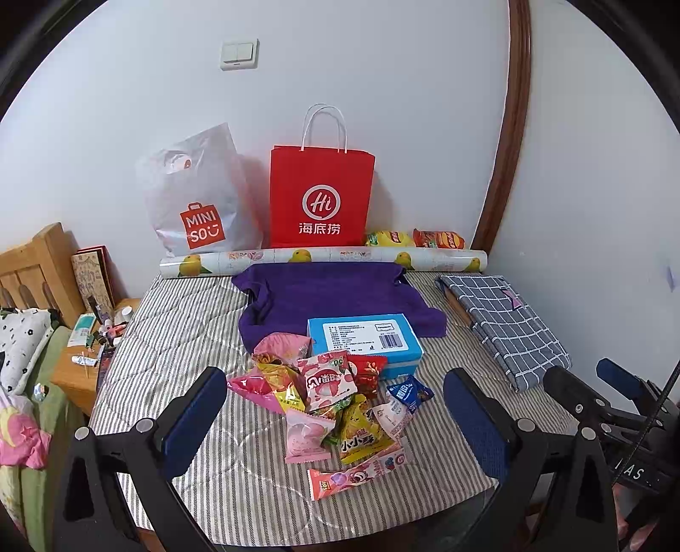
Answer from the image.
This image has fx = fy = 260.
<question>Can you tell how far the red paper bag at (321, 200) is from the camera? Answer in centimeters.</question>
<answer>55.1 centimeters.</answer>
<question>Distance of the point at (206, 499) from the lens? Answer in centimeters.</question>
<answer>19.7 centimeters.</answer>
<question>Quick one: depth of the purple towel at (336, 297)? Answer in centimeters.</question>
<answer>52.5 centimeters.</answer>
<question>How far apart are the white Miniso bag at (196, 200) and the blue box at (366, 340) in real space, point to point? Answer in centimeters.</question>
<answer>43.1 centimeters.</answer>
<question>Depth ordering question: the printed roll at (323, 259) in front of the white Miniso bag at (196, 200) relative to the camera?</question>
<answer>No.</answer>
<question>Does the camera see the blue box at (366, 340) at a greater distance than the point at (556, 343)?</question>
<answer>No.</answer>
